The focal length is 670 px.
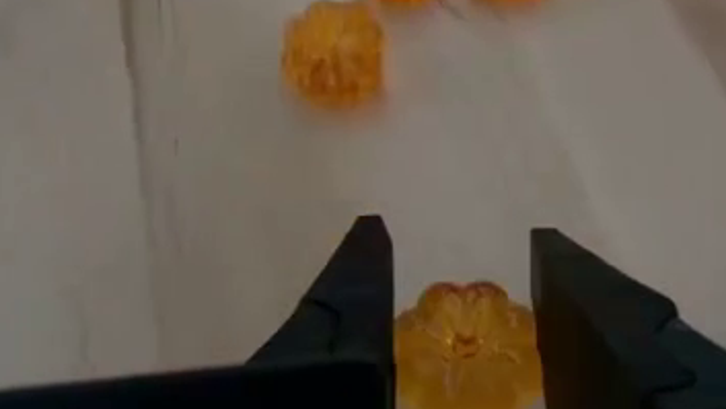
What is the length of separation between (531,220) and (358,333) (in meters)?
0.075

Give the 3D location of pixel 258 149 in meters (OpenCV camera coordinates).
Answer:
(-0.023, -0.013, 0.152)

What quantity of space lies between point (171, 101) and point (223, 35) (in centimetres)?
2.1

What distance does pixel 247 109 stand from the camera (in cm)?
15.6

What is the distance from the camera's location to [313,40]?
14.7 centimetres

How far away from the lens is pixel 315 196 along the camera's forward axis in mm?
146

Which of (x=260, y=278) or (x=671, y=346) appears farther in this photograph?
(x=260, y=278)

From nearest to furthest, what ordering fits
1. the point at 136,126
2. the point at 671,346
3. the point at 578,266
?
the point at 671,346 → the point at 578,266 → the point at 136,126

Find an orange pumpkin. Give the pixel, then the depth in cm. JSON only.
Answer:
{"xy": [463, 358], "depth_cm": 9.9}

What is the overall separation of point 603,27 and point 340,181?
75mm

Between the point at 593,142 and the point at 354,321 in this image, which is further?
the point at 593,142

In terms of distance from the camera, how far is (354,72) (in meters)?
0.145

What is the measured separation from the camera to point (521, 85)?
0.496 feet

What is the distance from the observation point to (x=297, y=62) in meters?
0.149

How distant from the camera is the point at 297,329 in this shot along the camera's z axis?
0.246 feet

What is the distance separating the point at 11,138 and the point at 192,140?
0.041 meters

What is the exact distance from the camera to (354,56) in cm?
14.4

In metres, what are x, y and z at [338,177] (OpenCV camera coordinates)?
(-0.005, -0.006, 0.147)
